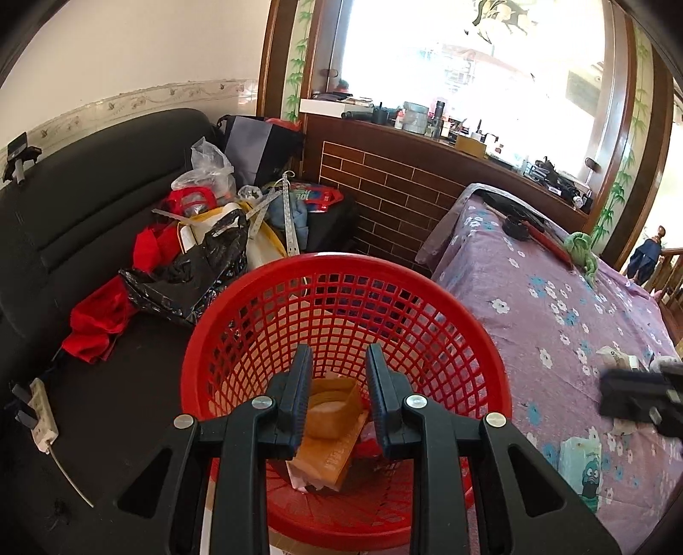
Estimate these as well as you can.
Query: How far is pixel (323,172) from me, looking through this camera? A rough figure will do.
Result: Around 103 centimeters.
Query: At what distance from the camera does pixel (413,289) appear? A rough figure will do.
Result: Approximately 21 centimeters.
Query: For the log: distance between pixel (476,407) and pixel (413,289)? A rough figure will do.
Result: I get 11 centimeters.
